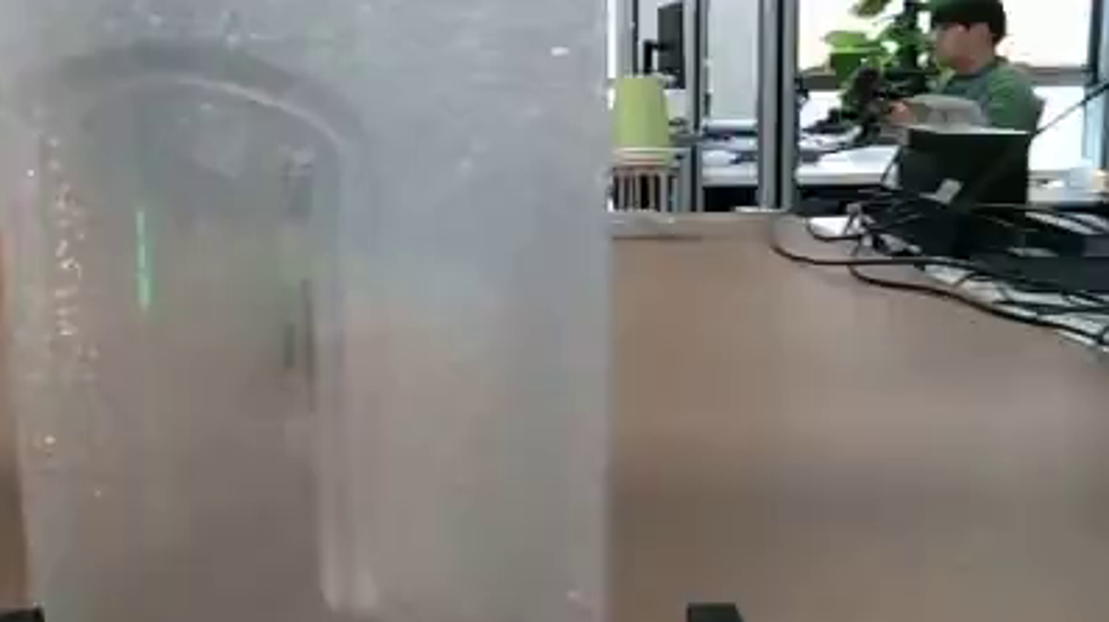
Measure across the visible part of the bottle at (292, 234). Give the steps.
True size ≈ 7.4 cm
Edges: (6, 234), (606, 234)
Size in the image = 606 − 6 = 600 px
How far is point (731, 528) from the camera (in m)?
0.42
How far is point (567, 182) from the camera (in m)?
0.13
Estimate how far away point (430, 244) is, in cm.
12.7
